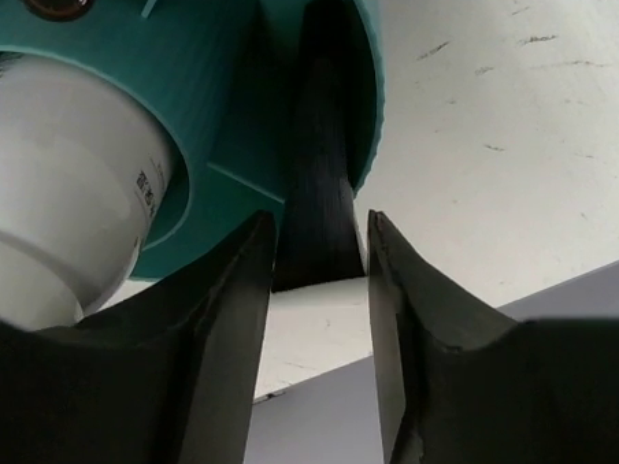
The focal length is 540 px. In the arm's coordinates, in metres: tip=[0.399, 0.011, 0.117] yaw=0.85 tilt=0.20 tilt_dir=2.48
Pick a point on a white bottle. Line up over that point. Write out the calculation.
White bottle: at (36, 178)
Where the gripper would land: (320, 222)
Gap right in the picture ≈ -0.044 m
Gap up in the picture ≈ 0.049 m
Picture right, in the arm's axes = (cos(yaw), sin(yaw)) = (cos(0.85), sin(0.85)) = (0.660, 0.751)
Picture up, in the arm's axes = (-sin(yaw), cos(yaw)) = (-0.751, 0.660)
Move = gap right × picture right + gap up × picture up = -0.044 × (0.660, 0.751) + 0.049 × (-0.751, 0.660) = (-0.066, -0.001) m
Goal = tip + move = (0.399, 0.011) + (-0.066, -0.001) = (0.333, 0.010) m
Length of the move = √((-0.066)² + (-0.001)²) = 0.066 m
Lined up before the move (within 0.02 m)? 0.066 ≥ 0.02, so no
